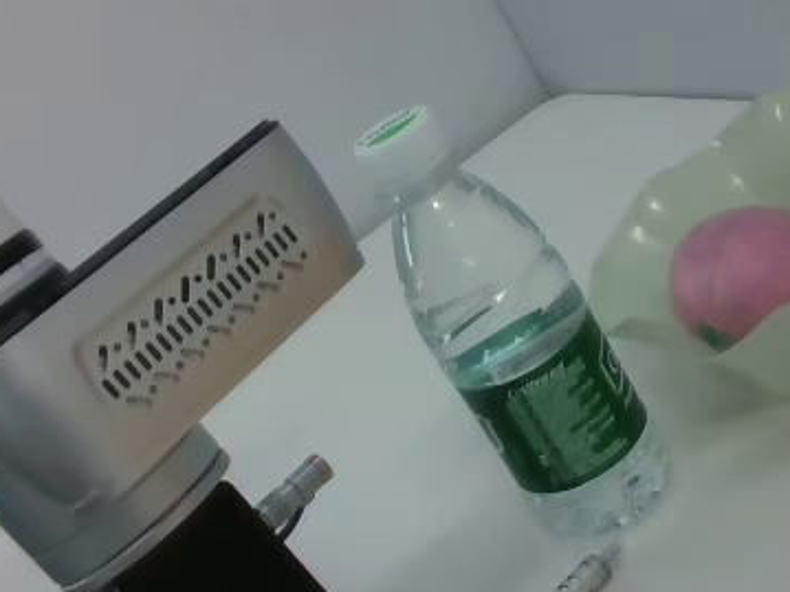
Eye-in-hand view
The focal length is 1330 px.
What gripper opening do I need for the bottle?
Maybe 0.059 metres.
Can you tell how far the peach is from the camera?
Somewhere near 0.532 metres.
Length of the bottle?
My estimate is 0.183 metres.
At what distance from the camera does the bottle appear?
Looks like 0.486 metres.
